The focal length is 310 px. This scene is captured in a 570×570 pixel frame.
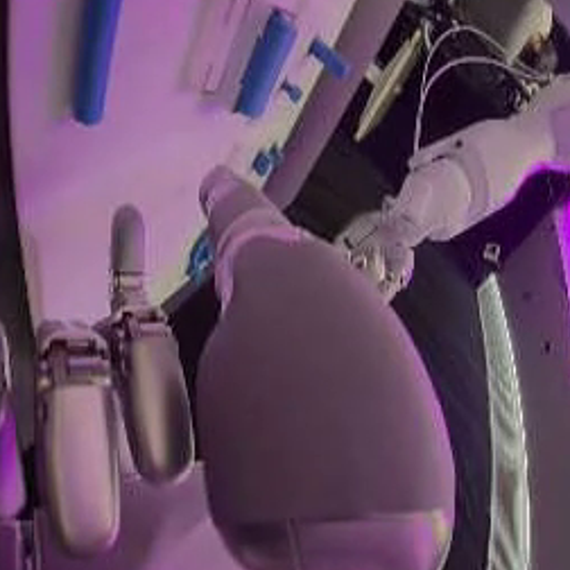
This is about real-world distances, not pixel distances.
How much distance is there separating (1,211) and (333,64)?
29.7 centimetres

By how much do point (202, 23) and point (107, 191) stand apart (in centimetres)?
9.9

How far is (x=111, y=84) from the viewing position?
114 millimetres

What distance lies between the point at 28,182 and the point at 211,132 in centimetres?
15.4

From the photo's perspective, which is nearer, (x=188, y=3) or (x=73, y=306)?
(x=188, y=3)

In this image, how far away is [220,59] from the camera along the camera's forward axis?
16.3 cm

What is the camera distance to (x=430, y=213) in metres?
0.401

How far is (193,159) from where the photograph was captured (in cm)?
23.0

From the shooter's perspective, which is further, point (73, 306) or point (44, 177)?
point (73, 306)

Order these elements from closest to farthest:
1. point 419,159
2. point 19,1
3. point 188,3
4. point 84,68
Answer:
point 19,1 < point 84,68 < point 188,3 < point 419,159

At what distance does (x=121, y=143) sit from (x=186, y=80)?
53 mm

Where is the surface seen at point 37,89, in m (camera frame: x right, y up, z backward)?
(-0.090, 0.064, -0.080)

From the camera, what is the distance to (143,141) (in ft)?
0.530

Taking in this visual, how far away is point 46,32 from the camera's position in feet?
0.231

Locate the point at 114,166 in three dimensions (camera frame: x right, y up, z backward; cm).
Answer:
(-9.5, 5.7, -15.0)

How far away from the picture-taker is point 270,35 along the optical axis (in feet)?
0.568

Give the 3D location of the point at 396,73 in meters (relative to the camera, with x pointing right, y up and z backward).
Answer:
(0.713, 0.966, -1.628)

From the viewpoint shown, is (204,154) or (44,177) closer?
(44,177)

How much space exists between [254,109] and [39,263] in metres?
0.168

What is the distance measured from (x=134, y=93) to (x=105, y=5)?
5.9 centimetres

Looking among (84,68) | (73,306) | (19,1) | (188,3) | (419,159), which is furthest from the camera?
(419,159)

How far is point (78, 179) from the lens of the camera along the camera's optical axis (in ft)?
0.422

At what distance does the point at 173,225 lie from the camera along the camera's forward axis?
0.880 ft
